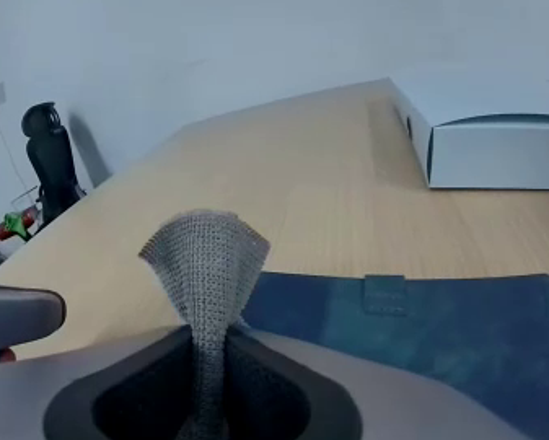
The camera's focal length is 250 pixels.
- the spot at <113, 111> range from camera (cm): 103.2
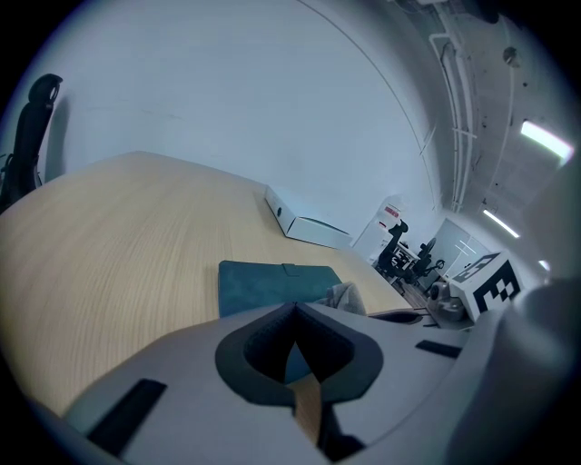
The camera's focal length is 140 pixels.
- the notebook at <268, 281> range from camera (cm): 17.4
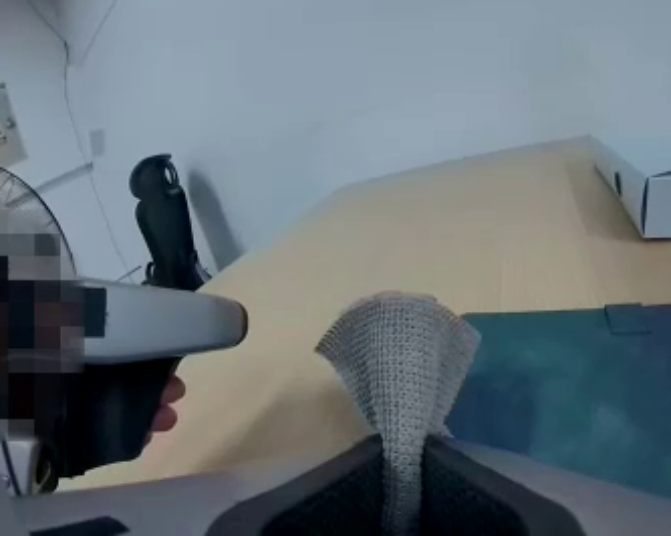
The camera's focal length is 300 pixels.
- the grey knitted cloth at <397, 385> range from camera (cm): 9.5
